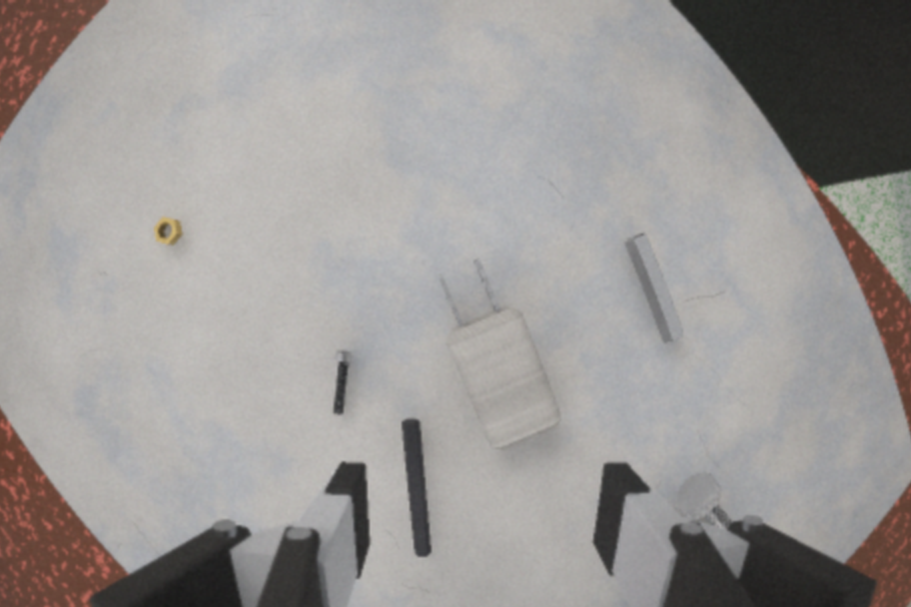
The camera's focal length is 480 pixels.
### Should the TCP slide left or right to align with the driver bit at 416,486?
Left.

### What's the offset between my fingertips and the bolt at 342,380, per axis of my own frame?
Left: 4.6 centimetres; up: 2.4 centimetres; forward: 4.5 centimetres.

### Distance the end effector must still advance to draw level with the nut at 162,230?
4.7 centimetres.

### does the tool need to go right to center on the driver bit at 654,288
Yes.

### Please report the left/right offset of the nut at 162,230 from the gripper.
Left: 11.7 centimetres.

